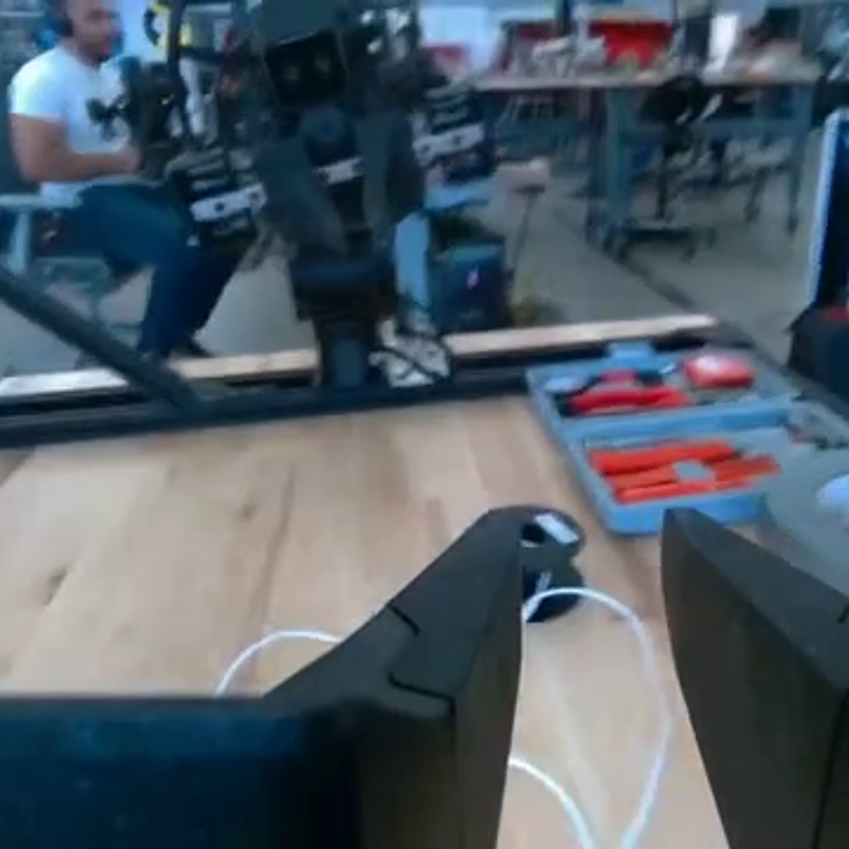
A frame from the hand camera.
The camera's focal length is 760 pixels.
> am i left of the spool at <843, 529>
yep
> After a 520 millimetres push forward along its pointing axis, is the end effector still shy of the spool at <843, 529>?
nope
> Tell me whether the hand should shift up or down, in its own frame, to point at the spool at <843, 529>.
down
